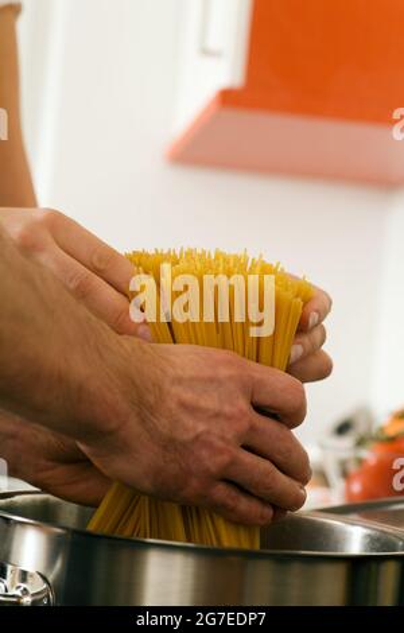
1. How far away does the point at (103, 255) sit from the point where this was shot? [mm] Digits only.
1214
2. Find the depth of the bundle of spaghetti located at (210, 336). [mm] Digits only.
1139
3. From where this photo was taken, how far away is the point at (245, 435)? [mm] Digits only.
1109
